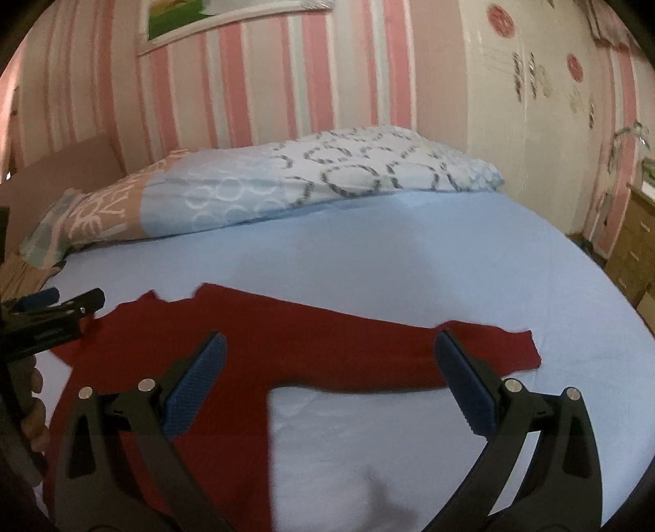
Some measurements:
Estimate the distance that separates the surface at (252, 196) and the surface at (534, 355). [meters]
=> Roughly 0.734 m.
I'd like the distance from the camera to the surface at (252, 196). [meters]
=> Roughly 0.676 m.
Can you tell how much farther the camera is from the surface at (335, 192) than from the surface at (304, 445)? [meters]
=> Roughly 0.471 m.
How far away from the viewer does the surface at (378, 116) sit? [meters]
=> Roughly 1.432 m.
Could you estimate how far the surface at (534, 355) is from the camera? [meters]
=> Roughly 0.257 m.
